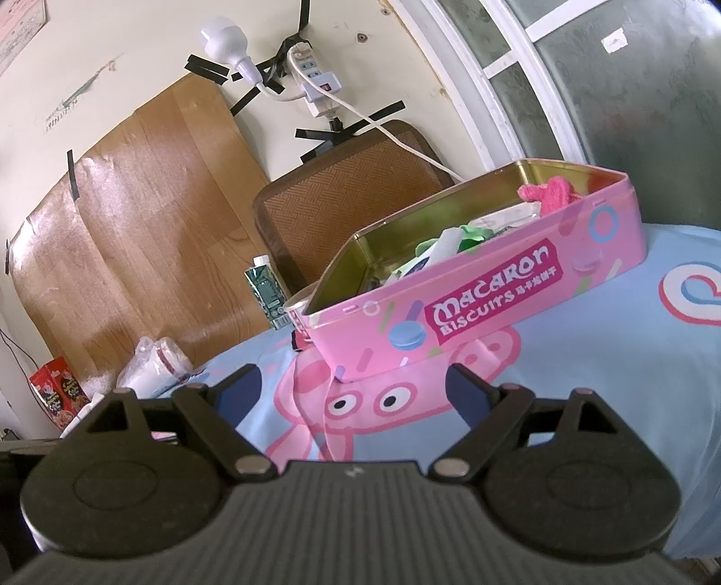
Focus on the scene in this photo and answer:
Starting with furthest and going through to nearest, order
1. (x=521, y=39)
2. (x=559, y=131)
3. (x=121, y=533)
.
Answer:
(x=559, y=131)
(x=521, y=39)
(x=121, y=533)

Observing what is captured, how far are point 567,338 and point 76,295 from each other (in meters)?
0.897

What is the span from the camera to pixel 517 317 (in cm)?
22.9

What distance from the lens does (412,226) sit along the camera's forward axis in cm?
51.2

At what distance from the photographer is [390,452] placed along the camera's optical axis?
18.2cm

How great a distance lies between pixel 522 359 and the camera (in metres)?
0.194

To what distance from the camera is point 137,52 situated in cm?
49.1

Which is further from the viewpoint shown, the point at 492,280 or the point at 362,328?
the point at 362,328

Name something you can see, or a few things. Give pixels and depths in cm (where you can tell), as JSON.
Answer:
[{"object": "red box", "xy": [59, 391]}, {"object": "green carton", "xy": [266, 290], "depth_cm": 57.5}, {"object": "pink biscuit tin", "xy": [486, 297], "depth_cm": 22.7}, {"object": "pink fluffy cloth", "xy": [547, 191], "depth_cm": 29.2}]

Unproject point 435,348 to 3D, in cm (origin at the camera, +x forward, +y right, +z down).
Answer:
(25.0, 6.3, 4.4)

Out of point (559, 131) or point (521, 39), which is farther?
point (559, 131)

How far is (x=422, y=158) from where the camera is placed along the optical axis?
0.590 m

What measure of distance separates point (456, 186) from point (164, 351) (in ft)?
1.899

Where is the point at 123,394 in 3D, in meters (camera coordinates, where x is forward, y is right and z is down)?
(0.074, -0.063, 0.029)

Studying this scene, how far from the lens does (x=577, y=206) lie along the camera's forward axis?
19.0cm

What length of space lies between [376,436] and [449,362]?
0.250 ft

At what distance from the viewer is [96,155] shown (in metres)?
0.529

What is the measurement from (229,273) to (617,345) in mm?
628
